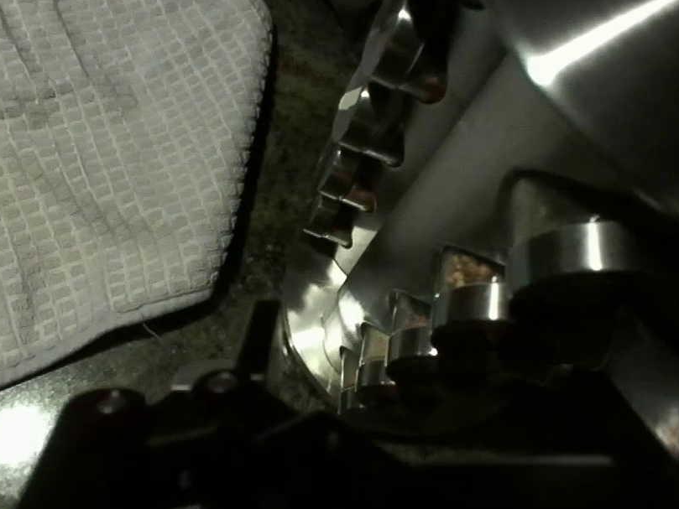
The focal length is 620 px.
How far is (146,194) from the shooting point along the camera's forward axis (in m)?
0.438

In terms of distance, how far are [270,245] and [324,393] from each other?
119 mm

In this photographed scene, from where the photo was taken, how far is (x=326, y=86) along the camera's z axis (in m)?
0.526

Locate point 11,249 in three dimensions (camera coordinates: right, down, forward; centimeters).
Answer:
(-22.5, -0.3, 41.9)

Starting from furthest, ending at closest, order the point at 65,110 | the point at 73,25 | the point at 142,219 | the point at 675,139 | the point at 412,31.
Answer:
the point at 73,25
the point at 65,110
the point at 142,219
the point at 412,31
the point at 675,139

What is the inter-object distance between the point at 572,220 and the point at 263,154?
0.358 m

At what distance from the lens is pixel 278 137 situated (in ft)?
1.640

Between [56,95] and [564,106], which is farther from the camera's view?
[56,95]

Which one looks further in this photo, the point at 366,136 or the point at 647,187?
the point at 366,136

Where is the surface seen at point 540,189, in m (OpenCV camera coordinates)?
(0.056, -0.018, 0.174)

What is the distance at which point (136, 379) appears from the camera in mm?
411

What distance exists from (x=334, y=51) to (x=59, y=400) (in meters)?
0.357

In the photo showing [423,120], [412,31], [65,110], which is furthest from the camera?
[65,110]

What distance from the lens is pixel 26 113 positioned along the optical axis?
1.483ft

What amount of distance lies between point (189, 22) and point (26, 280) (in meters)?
0.247

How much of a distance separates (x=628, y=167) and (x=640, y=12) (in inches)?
1.37

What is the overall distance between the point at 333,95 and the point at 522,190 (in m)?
0.371

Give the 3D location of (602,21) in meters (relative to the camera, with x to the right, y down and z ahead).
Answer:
(0.059, -0.053, 0.140)

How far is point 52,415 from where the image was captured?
39.2 centimetres

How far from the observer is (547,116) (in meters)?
0.162

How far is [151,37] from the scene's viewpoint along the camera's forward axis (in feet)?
1.645

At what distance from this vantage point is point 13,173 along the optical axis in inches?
17.24

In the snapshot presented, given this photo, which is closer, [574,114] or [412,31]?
[574,114]
